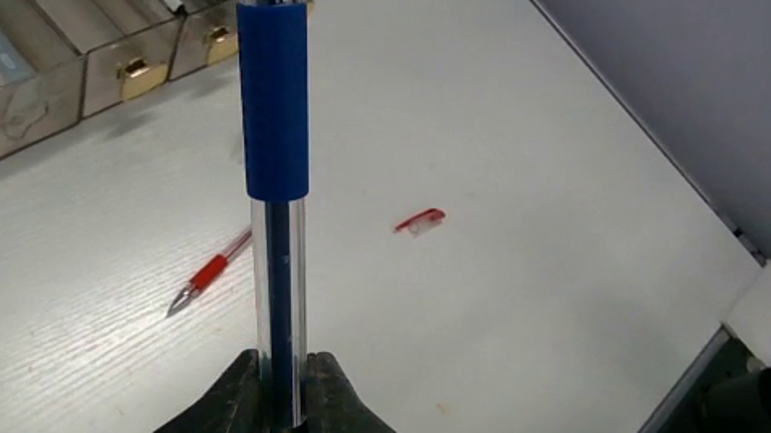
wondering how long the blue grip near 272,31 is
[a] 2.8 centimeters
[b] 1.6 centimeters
a
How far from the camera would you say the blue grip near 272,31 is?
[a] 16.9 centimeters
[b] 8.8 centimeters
b
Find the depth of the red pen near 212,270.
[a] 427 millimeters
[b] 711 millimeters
a
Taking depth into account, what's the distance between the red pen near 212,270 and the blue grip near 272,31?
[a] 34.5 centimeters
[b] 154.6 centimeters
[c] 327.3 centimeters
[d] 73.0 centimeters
a
